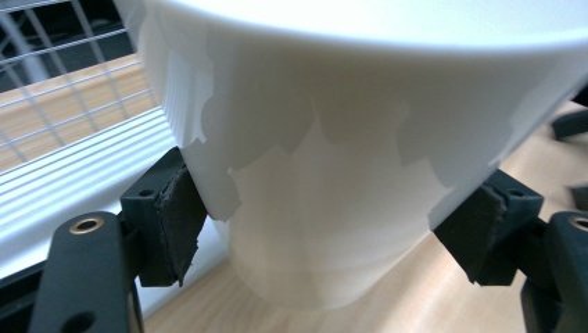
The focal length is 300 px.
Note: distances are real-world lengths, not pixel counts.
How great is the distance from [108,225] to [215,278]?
131 millimetres

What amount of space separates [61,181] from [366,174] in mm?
254

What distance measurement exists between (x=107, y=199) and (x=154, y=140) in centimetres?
5.8

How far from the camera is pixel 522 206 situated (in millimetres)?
71

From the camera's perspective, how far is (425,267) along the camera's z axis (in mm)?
200

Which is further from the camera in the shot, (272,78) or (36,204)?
(36,204)

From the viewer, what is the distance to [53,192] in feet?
0.706

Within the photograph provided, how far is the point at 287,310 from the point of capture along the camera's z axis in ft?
0.578

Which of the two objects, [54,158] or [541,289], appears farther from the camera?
[54,158]

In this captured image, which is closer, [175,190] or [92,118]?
[175,190]

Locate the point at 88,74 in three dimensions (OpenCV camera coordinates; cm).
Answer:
(-22.2, -9.9, 32.1)

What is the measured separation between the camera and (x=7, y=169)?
0.747 ft

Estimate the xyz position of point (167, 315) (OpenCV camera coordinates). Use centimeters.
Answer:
(-7.2, 8.4, 17.0)

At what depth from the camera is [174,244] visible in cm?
7.8

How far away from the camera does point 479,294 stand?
0.623ft

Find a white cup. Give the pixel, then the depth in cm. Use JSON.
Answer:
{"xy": [333, 151], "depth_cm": 4.7}

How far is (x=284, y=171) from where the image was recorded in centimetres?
5.2

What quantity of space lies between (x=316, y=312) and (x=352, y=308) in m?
0.022
